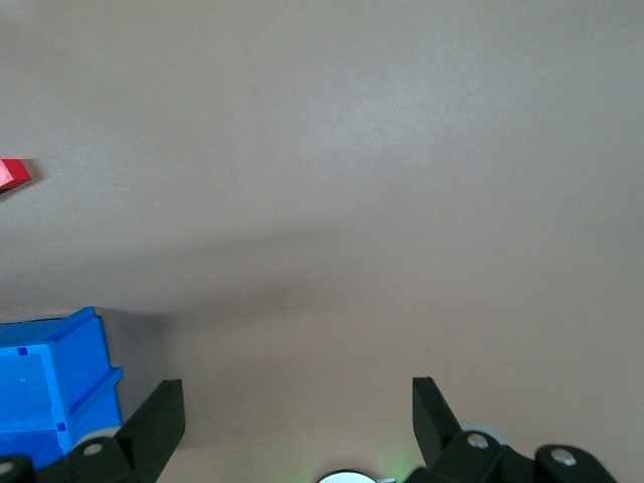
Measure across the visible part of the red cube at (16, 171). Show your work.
Actual span: about 4.4 cm
Opposite edges: (16, 159), (16, 187)
Span in pixels = 187 - 159 = 28 px
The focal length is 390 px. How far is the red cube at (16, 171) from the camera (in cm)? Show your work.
Distance = focal length * actual span / span in pixels = 390 * 4.4 / 28 = 61.3 cm
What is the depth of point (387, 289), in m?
0.64
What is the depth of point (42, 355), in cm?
51.3
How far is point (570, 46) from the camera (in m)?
0.57
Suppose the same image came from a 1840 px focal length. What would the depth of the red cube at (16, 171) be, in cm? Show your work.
Distance = focal length * actual span / span in pixels = 1840 * 4.4 / 28 = 289.1 cm
